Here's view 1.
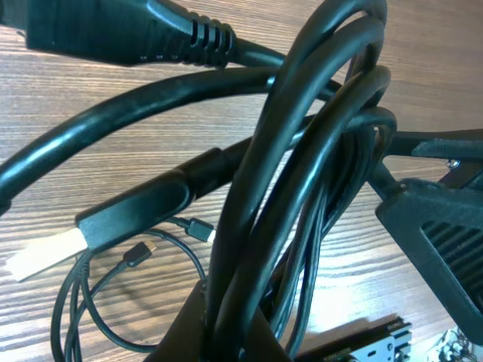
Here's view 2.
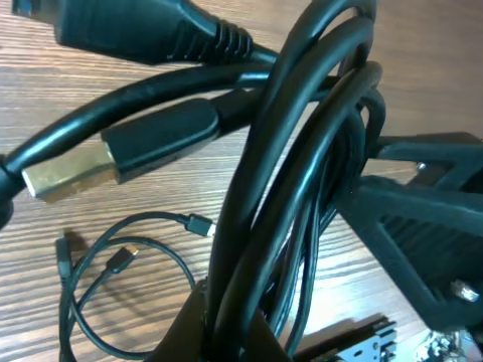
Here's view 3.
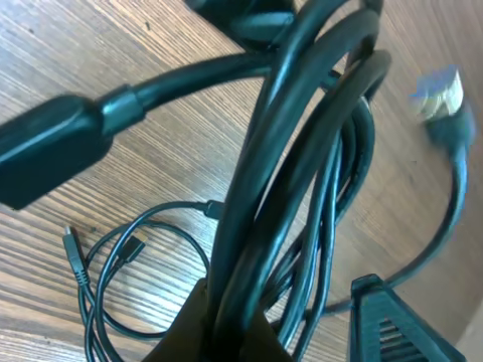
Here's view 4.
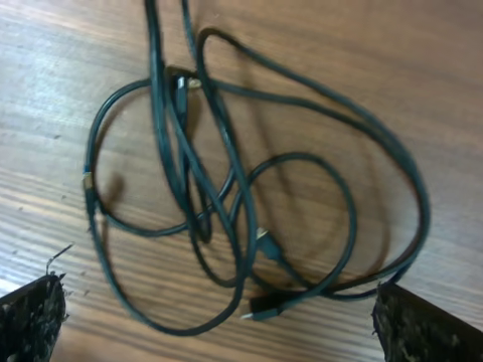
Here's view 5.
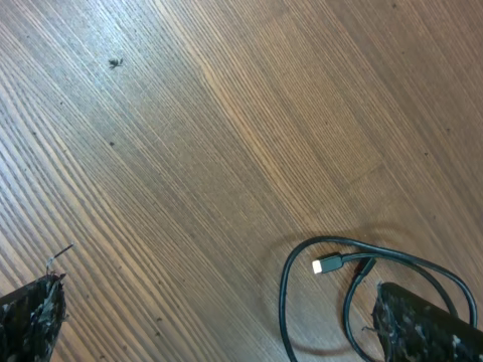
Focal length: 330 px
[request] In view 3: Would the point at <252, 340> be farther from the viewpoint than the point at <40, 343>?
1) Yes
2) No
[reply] 2
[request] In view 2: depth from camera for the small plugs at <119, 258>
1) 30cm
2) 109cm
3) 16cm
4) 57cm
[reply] 1
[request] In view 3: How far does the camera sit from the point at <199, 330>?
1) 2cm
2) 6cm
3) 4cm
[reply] 2
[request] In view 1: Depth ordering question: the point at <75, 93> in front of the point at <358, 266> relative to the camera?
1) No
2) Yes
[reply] 2
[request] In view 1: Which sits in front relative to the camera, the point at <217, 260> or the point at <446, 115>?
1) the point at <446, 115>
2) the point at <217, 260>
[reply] 2
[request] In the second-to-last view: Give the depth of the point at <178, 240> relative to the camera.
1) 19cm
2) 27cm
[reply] 2
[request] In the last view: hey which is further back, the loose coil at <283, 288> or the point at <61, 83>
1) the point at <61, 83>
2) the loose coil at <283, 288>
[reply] 2
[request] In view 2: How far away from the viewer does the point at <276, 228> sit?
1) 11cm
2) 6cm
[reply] 2
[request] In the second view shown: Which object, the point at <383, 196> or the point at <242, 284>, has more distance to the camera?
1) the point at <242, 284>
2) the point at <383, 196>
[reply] 2
